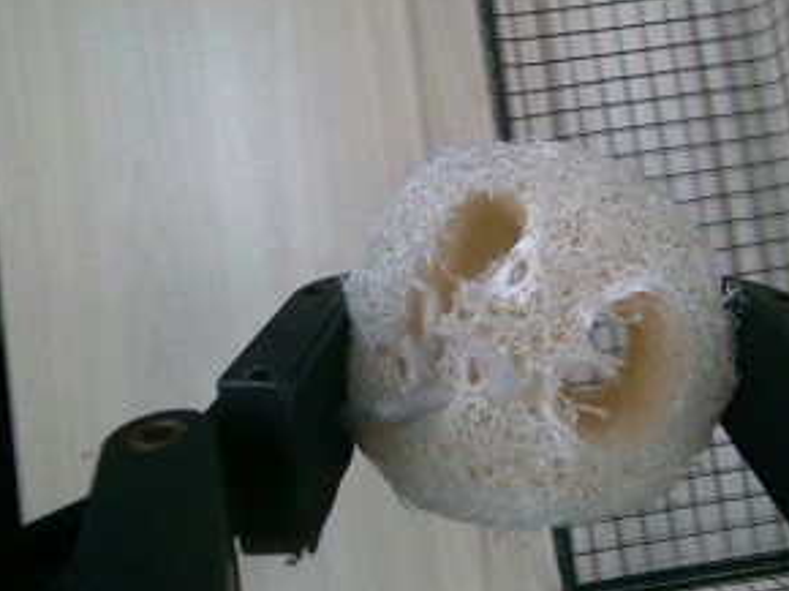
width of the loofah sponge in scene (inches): 2.0
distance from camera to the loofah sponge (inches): 2.9
